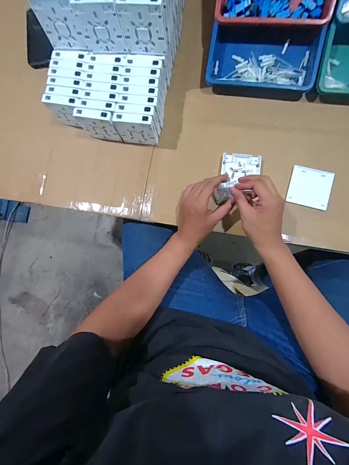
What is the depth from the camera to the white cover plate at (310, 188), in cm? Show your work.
Opposite edges: (289, 182), (331, 192)
Real span across the line of sight ≈ 9.6 cm
Apparent span = √((331 − 289)² + (192 − 182)²) = 43 px
Focal length ≈ 220 px
Depth = focal length × real span / apparent span = 220 × 9.6 / 43 = 49.1 cm
